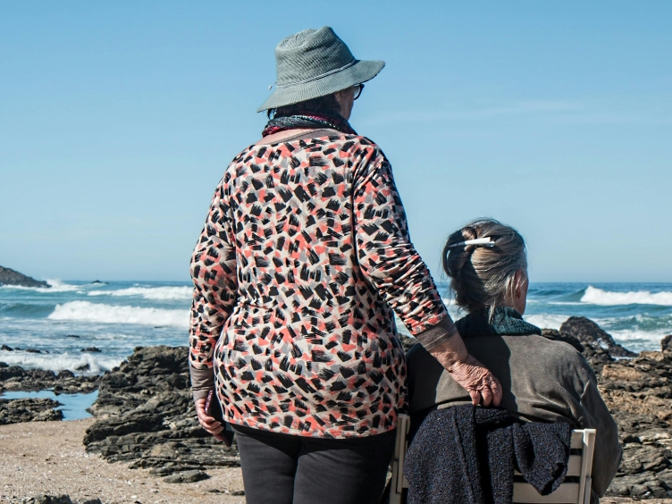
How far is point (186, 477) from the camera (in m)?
6.60
